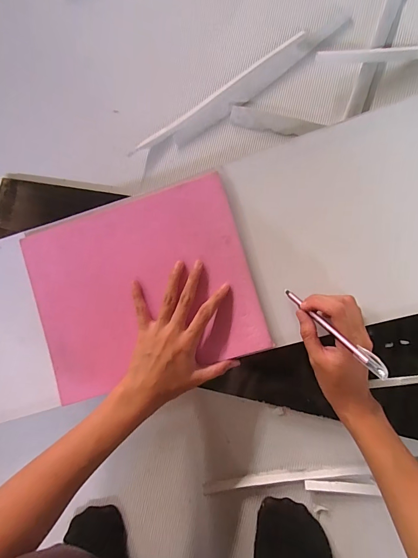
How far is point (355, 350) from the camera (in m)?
0.315
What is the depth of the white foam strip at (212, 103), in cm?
43.4
